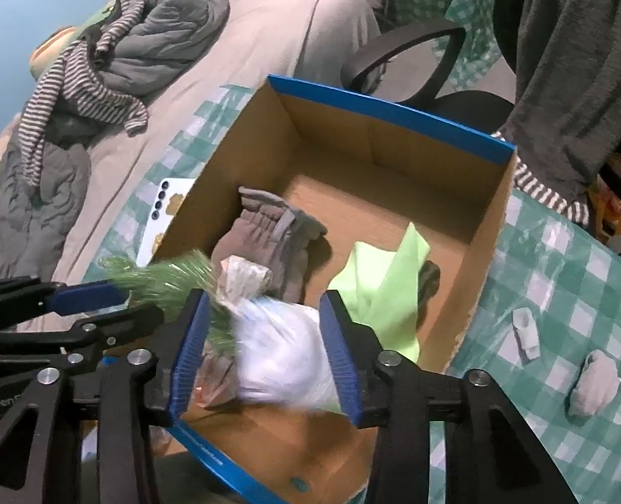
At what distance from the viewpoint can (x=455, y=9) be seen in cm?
91.9

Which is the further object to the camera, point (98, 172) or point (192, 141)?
point (98, 172)

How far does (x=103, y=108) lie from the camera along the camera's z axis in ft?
2.51

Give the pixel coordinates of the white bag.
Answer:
[285,352]

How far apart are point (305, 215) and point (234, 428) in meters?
0.21

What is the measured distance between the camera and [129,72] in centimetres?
73.8

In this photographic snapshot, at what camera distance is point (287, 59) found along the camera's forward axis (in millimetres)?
775

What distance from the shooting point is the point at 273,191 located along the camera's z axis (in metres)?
0.34

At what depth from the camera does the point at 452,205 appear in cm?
29.1

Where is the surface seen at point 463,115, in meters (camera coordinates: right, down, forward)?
(0.325, -0.266, 0.546)

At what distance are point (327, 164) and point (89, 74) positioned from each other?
0.87 meters

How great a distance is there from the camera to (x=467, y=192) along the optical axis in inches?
10.44

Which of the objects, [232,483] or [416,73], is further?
[416,73]

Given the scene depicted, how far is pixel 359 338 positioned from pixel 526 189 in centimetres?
54.8

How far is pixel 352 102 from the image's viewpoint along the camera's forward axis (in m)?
0.23

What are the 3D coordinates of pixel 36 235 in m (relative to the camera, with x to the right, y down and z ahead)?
(-0.909, -0.031, 0.756)

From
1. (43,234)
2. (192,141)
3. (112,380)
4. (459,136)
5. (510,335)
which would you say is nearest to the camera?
(112,380)

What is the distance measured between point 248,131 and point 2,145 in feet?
5.82
